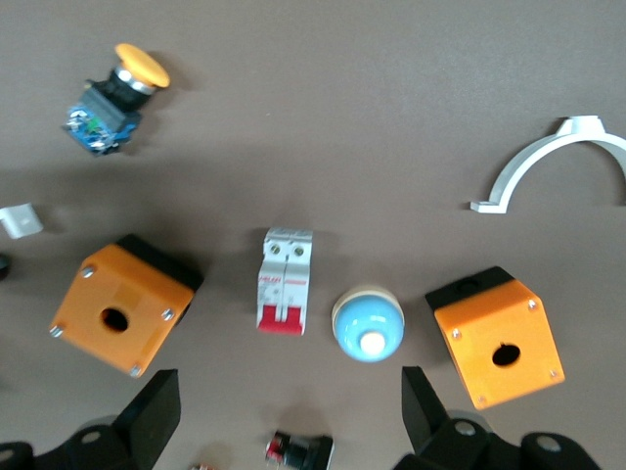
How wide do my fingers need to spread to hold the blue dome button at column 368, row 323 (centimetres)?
Approximately 6.1 centimetres.
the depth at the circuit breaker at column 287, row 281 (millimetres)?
About 267 millimetres.
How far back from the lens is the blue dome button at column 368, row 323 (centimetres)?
The camera is 30.5 centimetres from the blue dome button at column 368, row 323.
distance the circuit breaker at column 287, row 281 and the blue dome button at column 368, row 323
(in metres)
About 0.083 metres apart.
